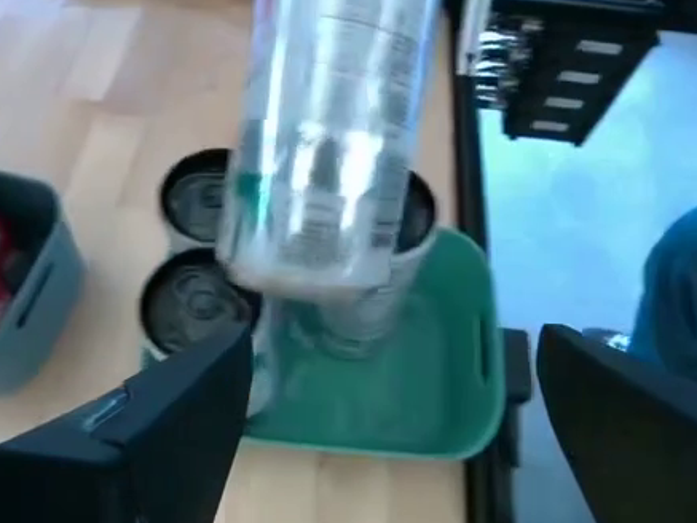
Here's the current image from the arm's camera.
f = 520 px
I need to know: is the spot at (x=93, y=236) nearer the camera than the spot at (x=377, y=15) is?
No.
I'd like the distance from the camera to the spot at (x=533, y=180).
About 1.483 m.
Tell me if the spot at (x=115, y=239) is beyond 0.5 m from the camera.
No.
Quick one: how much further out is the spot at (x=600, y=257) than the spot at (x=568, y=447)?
About 1.281 m.
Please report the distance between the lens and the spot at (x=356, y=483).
About 0.341 m.
